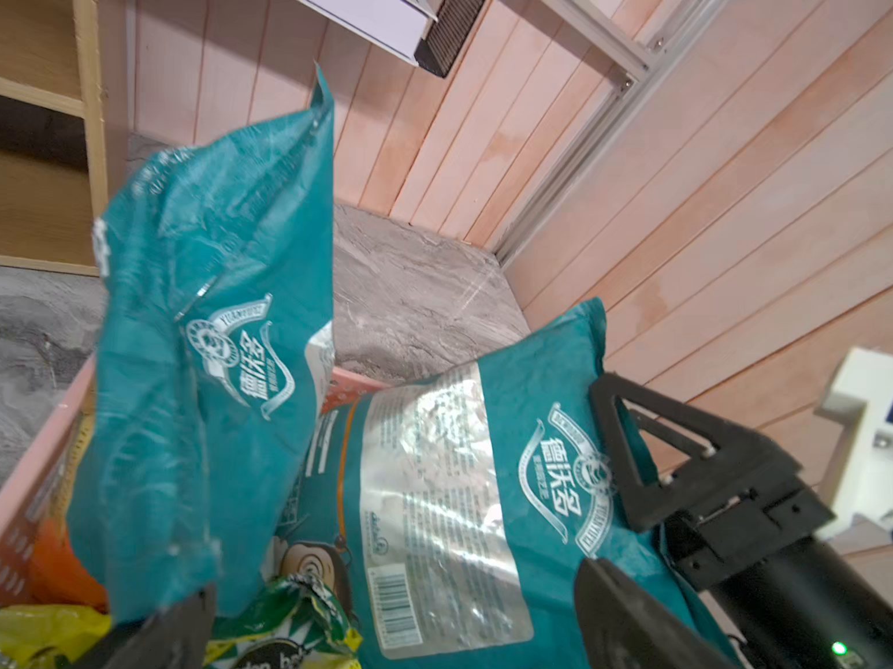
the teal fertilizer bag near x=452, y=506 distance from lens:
8.6 inches
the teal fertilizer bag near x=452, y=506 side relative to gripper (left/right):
right
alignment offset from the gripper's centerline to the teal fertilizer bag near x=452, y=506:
right 1.3 inches, down 3.2 inches
